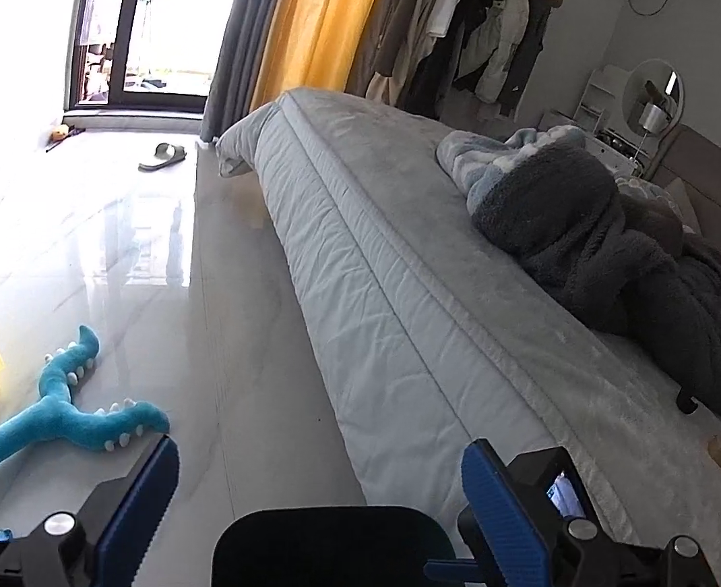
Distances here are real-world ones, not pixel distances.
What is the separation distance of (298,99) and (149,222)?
0.549m

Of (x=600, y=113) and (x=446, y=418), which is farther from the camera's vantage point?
(x=600, y=113)

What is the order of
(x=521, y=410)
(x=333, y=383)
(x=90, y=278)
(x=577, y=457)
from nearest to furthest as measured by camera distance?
(x=577, y=457)
(x=521, y=410)
(x=333, y=383)
(x=90, y=278)

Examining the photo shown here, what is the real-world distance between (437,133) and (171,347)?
83.2 cm

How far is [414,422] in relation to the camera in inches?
15.21

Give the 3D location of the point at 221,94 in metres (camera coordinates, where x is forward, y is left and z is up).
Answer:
(1.575, 0.574, 0.871)

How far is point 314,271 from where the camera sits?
2.075 feet

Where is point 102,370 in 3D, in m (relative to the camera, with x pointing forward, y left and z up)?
(0.656, 0.478, -0.137)

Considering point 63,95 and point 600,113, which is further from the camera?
point 600,113

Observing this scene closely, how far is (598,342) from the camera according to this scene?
39.2 cm

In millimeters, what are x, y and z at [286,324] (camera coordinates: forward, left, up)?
(929, 168, -70)

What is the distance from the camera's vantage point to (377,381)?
1.472 feet

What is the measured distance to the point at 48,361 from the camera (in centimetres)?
58.2

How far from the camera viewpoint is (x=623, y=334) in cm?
47.5

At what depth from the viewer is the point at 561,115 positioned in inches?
89.60

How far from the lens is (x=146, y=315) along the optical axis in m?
0.806

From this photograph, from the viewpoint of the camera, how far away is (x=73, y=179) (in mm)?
1162

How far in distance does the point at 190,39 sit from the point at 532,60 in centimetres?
171.2

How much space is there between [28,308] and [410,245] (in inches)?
31.75

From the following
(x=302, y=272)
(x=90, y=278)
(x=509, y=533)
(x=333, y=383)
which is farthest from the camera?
(x=90, y=278)

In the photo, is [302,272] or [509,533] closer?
[509,533]

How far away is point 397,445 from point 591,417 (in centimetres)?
20.0

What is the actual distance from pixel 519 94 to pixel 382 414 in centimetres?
200.9
